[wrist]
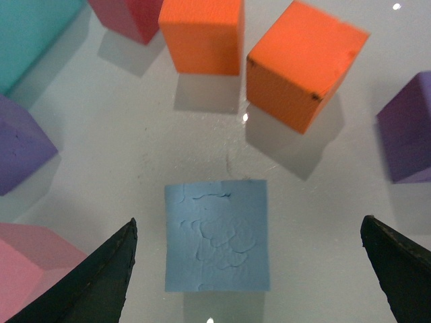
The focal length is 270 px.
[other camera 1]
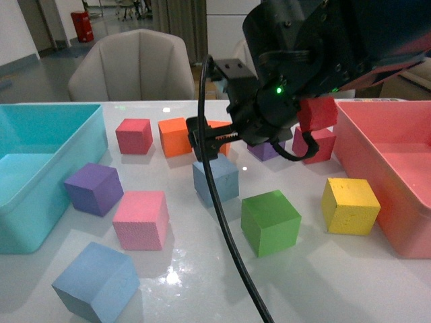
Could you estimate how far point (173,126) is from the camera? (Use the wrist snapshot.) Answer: 247 mm.
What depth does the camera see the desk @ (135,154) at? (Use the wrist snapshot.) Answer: 242 mm.
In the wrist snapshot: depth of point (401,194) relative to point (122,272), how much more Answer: 122 mm.
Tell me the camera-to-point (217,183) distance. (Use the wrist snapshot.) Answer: 158 mm.
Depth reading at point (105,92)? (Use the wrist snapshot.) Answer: 266 mm.
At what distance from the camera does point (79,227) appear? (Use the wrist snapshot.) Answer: 226 mm.
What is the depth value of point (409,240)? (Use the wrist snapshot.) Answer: 82 mm.
